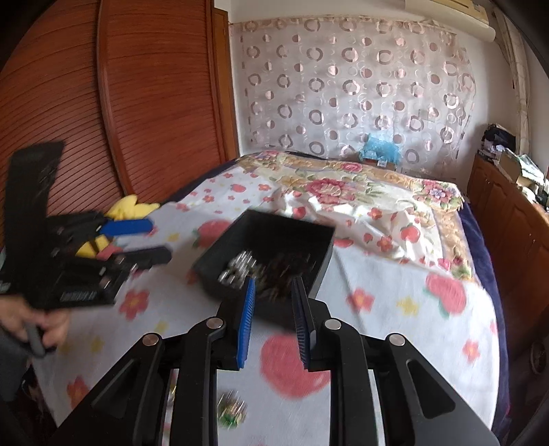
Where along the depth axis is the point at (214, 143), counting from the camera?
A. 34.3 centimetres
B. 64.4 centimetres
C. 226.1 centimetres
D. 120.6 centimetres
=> D
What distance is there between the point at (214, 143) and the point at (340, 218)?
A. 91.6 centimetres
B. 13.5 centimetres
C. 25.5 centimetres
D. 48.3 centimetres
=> A
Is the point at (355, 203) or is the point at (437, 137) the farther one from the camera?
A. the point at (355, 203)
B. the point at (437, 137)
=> B
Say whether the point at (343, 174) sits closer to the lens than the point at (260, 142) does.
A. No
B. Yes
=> B
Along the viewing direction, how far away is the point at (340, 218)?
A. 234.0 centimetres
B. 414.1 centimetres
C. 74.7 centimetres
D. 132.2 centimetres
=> C
